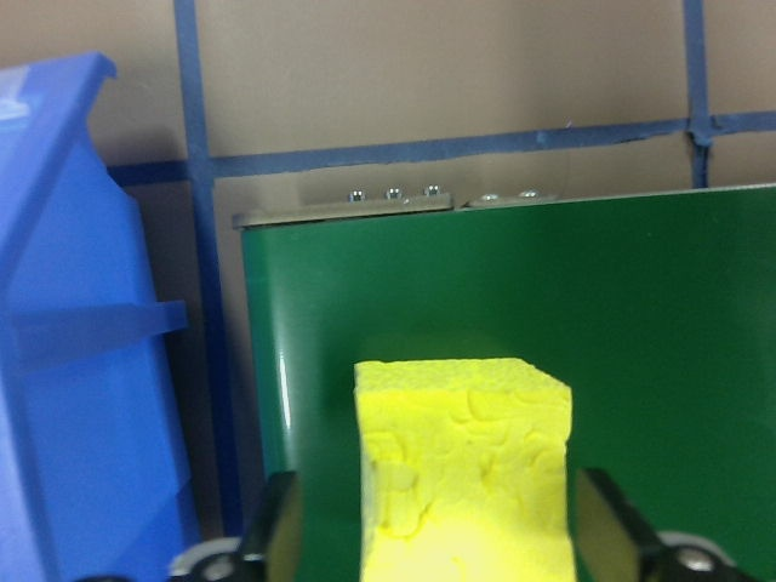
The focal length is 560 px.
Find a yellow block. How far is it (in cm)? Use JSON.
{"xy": [466, 468], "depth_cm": 14.9}
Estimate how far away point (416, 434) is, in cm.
14.9
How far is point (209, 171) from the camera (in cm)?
27.0
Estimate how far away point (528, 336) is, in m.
0.207
